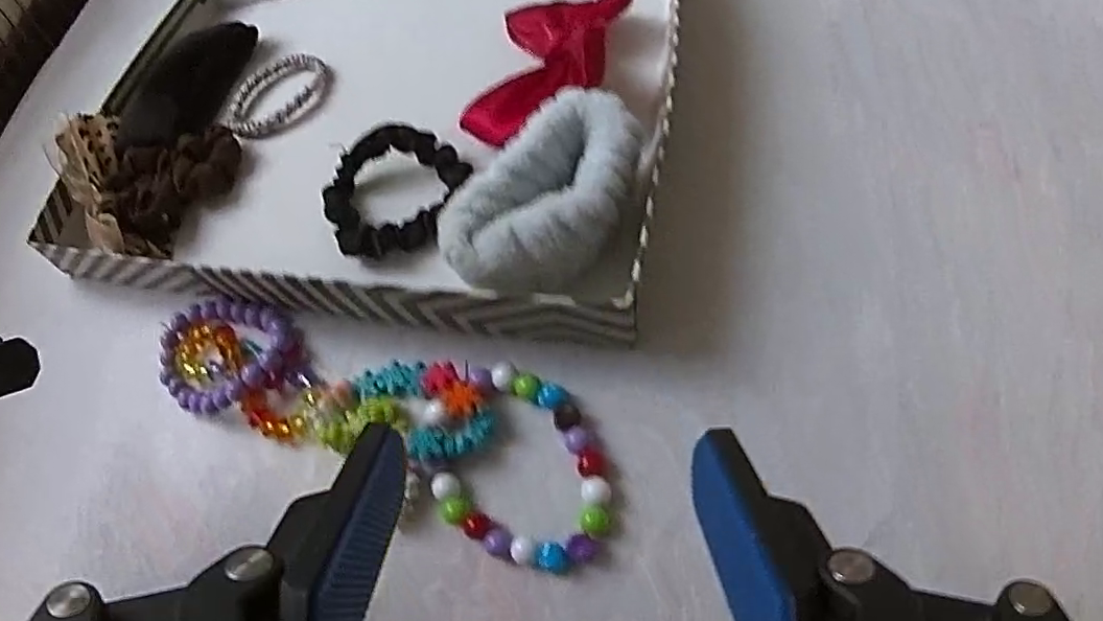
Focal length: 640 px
1. The black scrunchie seen at (x=394, y=237) remains still. In the picture, must the red bow seen at (x=516, y=100) travel down or up to get to it?
1: down
2: up
1
2. Robot gripper fingers open to 0.02 m: is the pale blue fluffy scrunchie seen at (x=539, y=214) narrow enough to fit between them?
1: No
2: Yes
1
3. If you start at the pale blue fluffy scrunchie seen at (x=539, y=214) and move toward the red bow seen at (x=516, y=100) in the picture, do you go down or up?
1: up
2: down
1
